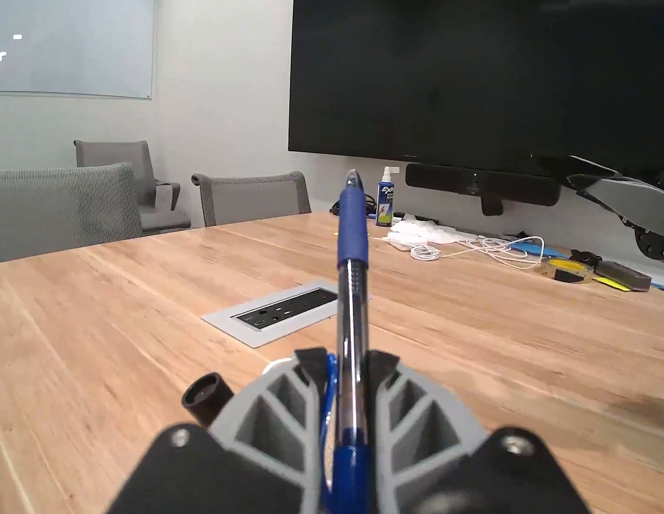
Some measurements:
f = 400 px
> From the camera, how far is point <307, 262>?
Around 83.9cm
> From this vantage point, how far off is the pen at <352, 331>?
Around 11.7cm
> Give me the range from the camera to point <225, 219>.
Around 120.9cm
> Based on this photo, what's the distance between the pen at <352, 331> and point <225, 219>?
Around 114.9cm
> Where along the depth axis is point <469, 352>, counting from the camera?
Around 50.2cm
> I'm trying to figure out if point <641, 207> or point <259, 149> is closer to the camera. Which?
Point <641, 207>
> From the camera, how far is point <364, 31>?
Around 127.9cm
